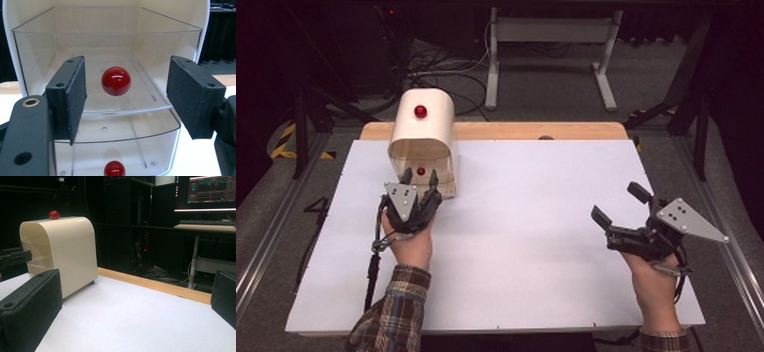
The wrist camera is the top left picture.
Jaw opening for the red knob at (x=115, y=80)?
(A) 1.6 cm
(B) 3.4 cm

(A)

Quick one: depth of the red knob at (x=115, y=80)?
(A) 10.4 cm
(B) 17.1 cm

(A)

